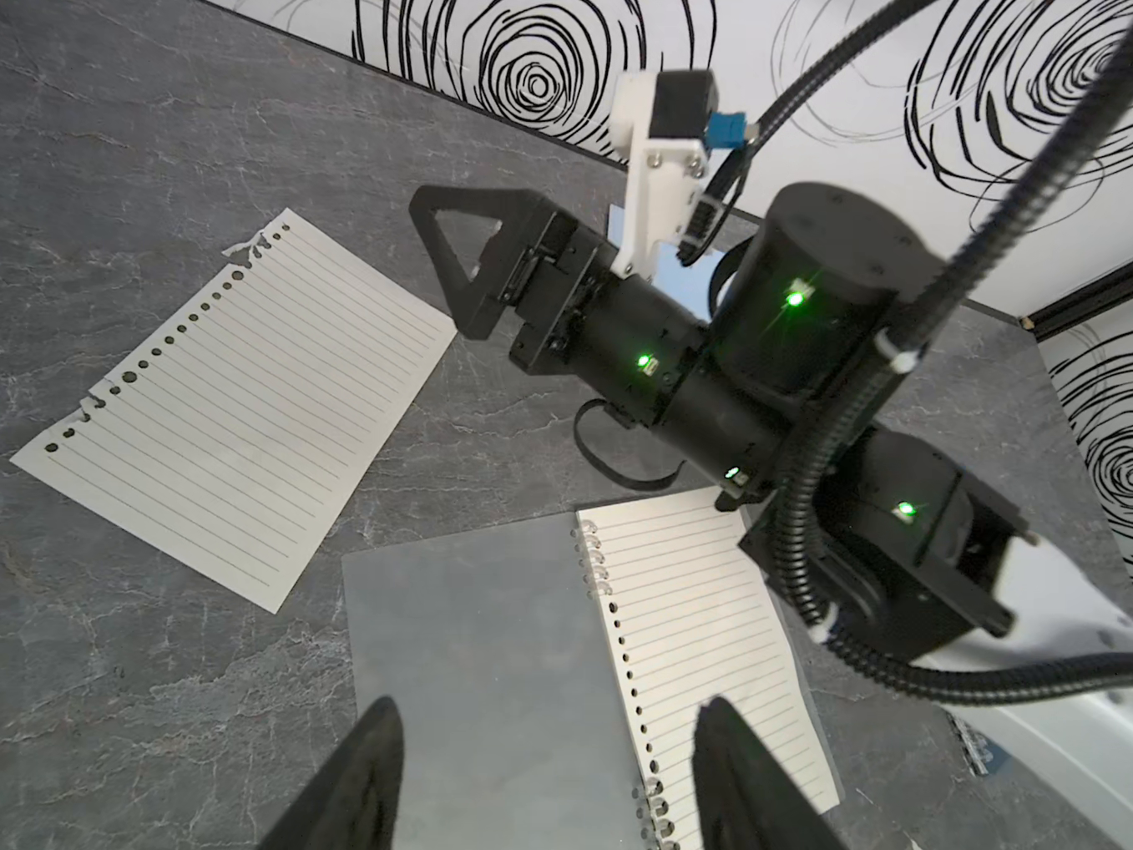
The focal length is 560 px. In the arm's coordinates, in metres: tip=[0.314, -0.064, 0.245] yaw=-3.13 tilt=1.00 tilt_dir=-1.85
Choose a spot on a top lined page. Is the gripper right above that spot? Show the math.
Top lined page: pixel (695, 630)
Going straight down, the gripper lands at: (367, 709)
Error right in the image ≈ 0.211 m
Error up in the image ≈ 0.043 m
Image right, in the arm's axes = (cos(yaw), sin(yaw)) = (cos(-3.13), sin(-3.13)) = (-1.000, -0.012)
Image up, in the arm's axes = (-sin(yaw), cos(yaw)) = (0.012, -1.000)
Move = error right · image right + error up · image up = 0.211 · (-1.000, -0.012) + 0.043 · (0.012, -1.000) = (-0.210, -0.046) m
Target = tip + move = (0.314, -0.064) + (-0.210, -0.046) = (0.104, -0.110) m
Length of the move = √((-0.210)² + (-0.046)²) = 0.215 m
Lined up (within 0.02 m)? 0.215 ≥ 0.02, so no
